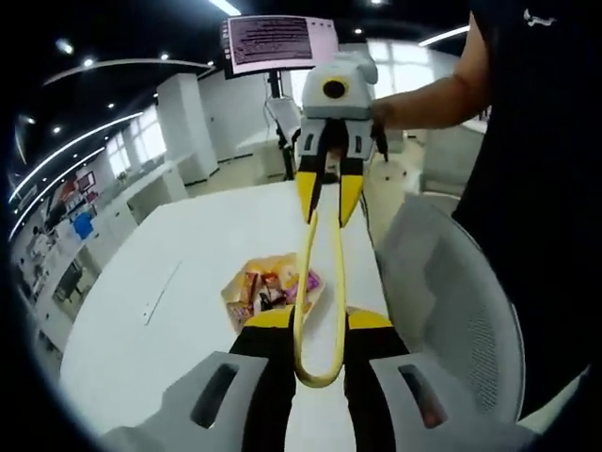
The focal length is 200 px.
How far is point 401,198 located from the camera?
2041 mm

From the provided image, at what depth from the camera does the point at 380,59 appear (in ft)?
10.520

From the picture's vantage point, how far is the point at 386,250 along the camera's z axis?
0.437m

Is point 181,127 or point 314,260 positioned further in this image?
point 181,127

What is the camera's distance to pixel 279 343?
0.070 metres

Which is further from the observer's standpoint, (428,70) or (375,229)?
(428,70)

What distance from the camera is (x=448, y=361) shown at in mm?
178

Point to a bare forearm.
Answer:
(424, 93)

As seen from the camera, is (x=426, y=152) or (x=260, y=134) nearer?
(x=426, y=152)

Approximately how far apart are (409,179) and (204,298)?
8.537ft

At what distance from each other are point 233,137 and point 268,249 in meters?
4.669

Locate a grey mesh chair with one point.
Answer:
(451, 301)

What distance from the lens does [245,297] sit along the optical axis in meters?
0.363

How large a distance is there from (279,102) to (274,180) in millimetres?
2030

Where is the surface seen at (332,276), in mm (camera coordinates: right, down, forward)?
(37, 113, 417)

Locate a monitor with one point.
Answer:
[280,43]

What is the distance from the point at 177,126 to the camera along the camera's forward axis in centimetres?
309.0

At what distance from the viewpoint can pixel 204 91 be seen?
3.497 meters

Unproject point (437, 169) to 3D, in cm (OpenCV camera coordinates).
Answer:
(88.0, -38.5, 120.0)

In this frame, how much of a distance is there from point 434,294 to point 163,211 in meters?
1.271
